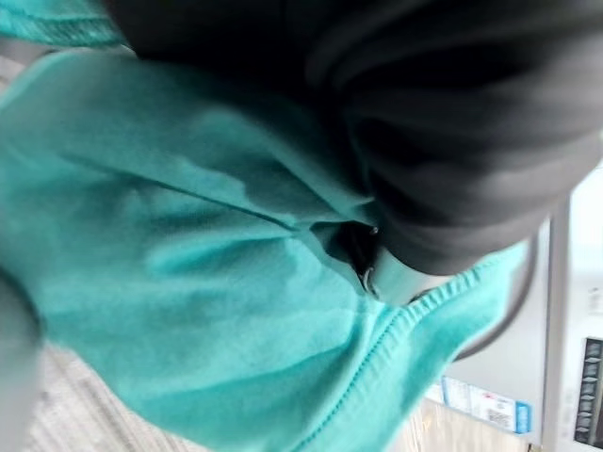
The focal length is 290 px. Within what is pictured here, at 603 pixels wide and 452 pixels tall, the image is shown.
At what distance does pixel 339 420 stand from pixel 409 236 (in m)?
0.077

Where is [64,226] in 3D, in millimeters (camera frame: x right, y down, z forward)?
(-102, -6, 123)

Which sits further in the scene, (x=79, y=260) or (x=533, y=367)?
(x=533, y=367)

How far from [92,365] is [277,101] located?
0.146m

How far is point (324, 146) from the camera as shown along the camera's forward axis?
0.249ft

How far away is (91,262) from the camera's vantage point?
4.74 inches

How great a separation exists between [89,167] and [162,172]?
22mm

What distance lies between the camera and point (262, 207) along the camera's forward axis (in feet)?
0.264

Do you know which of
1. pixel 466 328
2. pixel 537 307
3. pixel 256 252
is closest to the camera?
pixel 256 252

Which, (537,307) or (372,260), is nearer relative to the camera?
(372,260)

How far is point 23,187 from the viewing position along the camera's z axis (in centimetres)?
9.0

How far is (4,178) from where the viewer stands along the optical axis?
0.094 metres

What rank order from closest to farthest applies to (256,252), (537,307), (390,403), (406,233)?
(406,233)
(256,252)
(390,403)
(537,307)

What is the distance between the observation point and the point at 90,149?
0.264ft

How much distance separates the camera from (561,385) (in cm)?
31.8

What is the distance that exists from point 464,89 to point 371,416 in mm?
107

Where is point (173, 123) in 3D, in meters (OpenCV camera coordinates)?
(-0.036, -0.031, 0.079)

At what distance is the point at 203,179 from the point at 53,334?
11.6 cm

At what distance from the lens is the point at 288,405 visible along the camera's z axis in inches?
4.01

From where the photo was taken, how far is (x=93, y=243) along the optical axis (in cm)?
11.9

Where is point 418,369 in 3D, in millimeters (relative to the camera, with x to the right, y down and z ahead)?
(40, 47, 109)

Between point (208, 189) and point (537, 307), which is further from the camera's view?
point (537, 307)

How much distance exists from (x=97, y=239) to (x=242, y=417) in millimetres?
87
